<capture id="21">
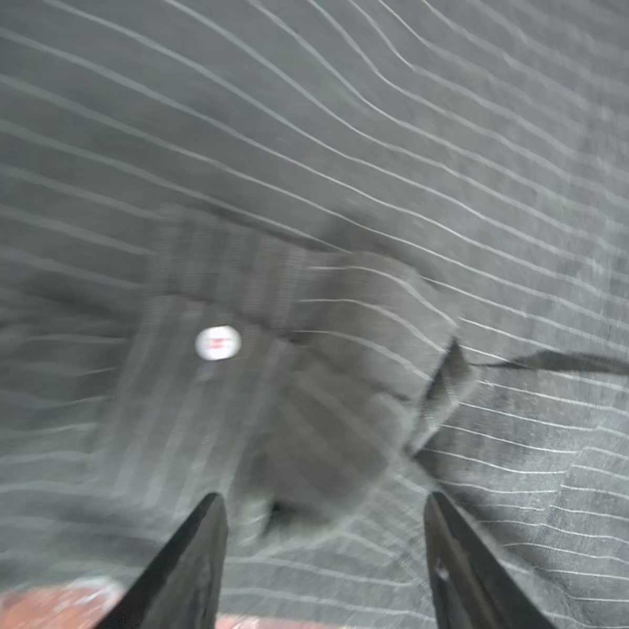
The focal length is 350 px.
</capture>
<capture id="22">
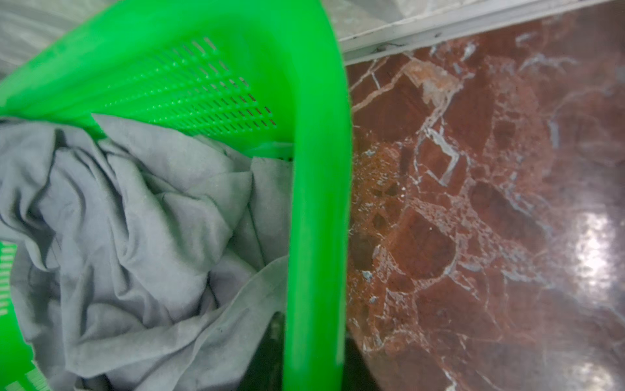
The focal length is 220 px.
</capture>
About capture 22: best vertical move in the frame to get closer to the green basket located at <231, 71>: up
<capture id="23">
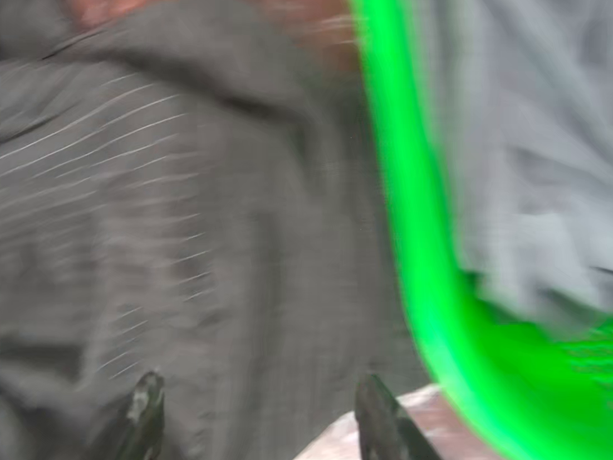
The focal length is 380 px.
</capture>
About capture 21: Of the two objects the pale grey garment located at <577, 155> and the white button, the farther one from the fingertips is the pale grey garment.
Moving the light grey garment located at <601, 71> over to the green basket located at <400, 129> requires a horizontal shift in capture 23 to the left.
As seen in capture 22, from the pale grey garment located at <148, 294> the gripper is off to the right.
